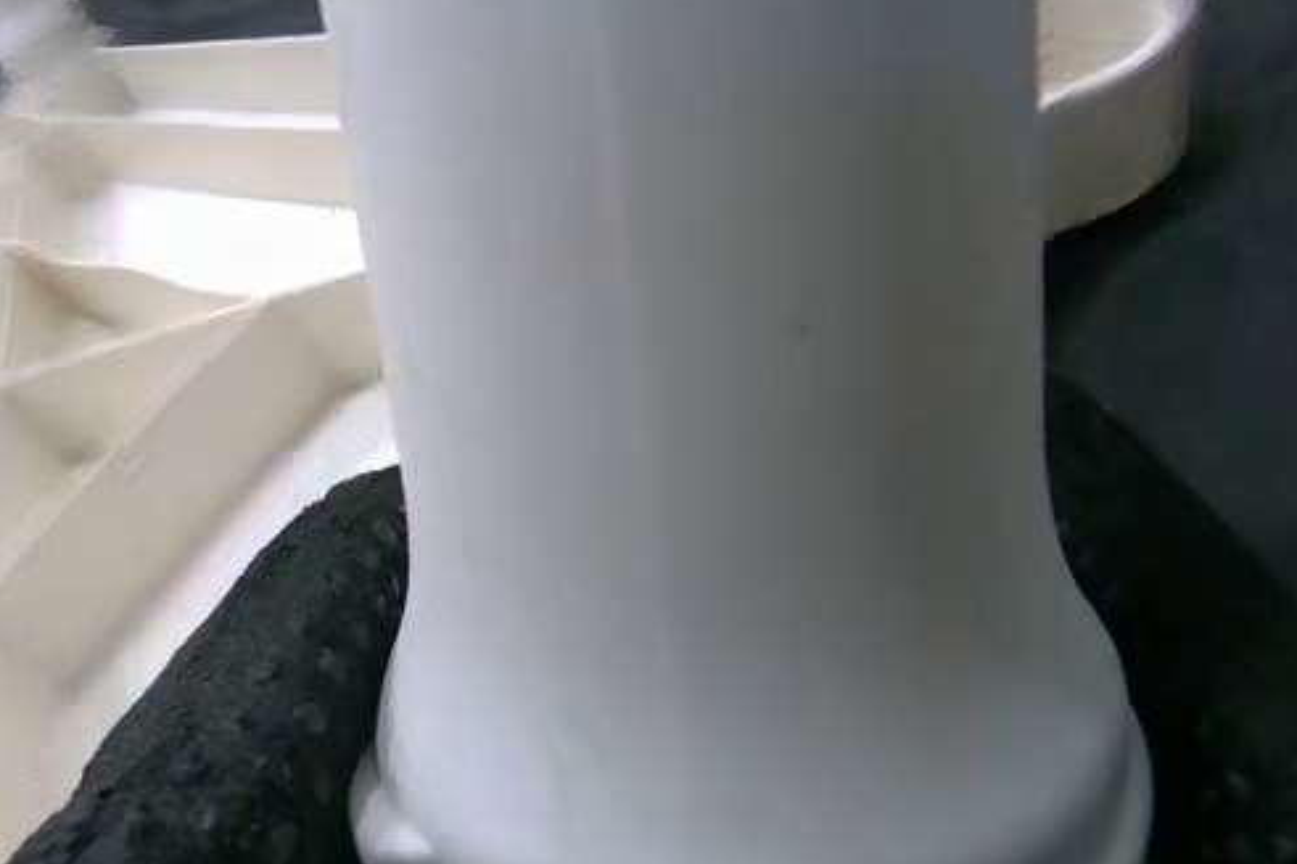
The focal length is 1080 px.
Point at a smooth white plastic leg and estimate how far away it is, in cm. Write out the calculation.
Position in the image: (764, 754)
Opposite edges: (396, 428), (1039, 385)
Span in the image = √((1039 - 396)² + (428 - 385)²) = 644 px
True span ≈ 3.5 cm
Depth = focal length × true span / span in the image = 1080 × 3.5 / 644 = 5.9 cm
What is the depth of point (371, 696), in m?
0.07
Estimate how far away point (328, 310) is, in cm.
28.0
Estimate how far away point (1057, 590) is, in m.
0.06
